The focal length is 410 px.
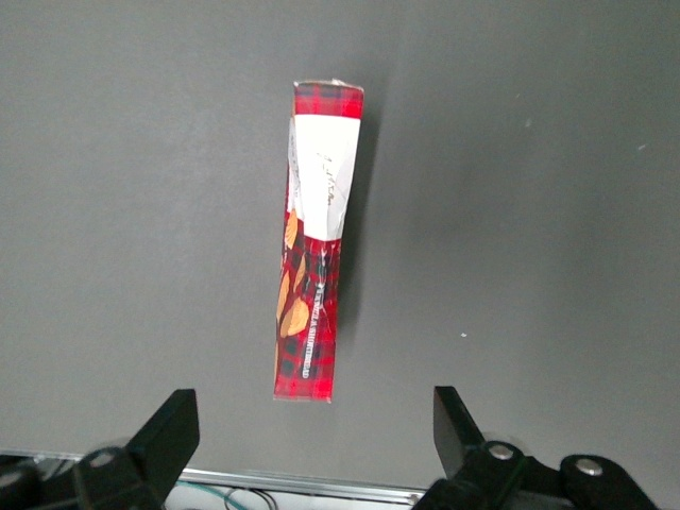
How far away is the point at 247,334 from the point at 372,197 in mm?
171

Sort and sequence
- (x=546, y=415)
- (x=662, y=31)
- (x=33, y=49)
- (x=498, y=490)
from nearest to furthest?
1. (x=498, y=490)
2. (x=33, y=49)
3. (x=662, y=31)
4. (x=546, y=415)

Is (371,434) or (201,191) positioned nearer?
(201,191)

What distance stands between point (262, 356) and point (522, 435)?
0.30 m

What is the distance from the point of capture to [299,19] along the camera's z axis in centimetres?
32.0

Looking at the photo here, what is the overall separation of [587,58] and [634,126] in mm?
79

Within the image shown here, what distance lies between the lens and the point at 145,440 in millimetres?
114

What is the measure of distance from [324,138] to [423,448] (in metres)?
0.35

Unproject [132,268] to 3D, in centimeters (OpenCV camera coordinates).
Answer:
(-18.4, 0.7, 35.8)

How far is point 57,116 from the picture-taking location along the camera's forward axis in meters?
0.32

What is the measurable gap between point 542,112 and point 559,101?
0.02 m

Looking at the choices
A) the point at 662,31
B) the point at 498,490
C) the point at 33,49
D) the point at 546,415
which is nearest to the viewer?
the point at 498,490

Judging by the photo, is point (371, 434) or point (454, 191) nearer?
point (454, 191)

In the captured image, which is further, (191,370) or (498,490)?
(191,370)

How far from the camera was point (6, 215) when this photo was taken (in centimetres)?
33.6

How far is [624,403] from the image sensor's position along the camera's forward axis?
0.46m

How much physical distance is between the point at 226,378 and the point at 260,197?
0.584 ft

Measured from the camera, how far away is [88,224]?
1.129ft

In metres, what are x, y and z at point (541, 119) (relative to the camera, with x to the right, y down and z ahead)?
(0.175, -0.125, 0.362)

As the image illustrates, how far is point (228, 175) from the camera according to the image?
1.134ft

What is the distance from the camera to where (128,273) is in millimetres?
358

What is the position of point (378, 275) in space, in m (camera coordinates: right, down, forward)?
(0.033, 0.014, 0.385)

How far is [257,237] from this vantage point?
1.189 feet
